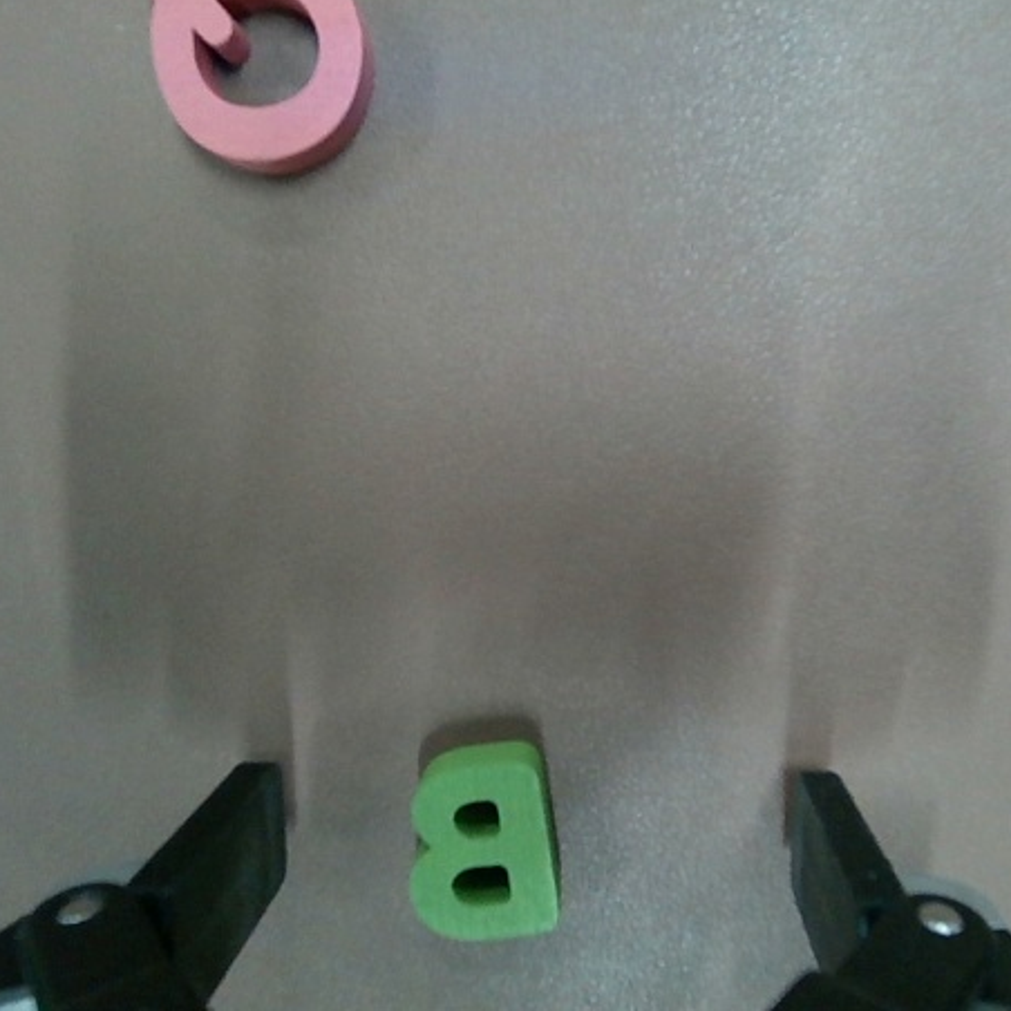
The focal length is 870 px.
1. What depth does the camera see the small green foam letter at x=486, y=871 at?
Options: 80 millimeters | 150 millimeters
150 millimeters
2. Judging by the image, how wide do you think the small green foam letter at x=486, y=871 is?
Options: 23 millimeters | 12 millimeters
23 millimeters
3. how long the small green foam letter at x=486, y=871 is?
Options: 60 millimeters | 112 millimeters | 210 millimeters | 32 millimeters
32 millimeters
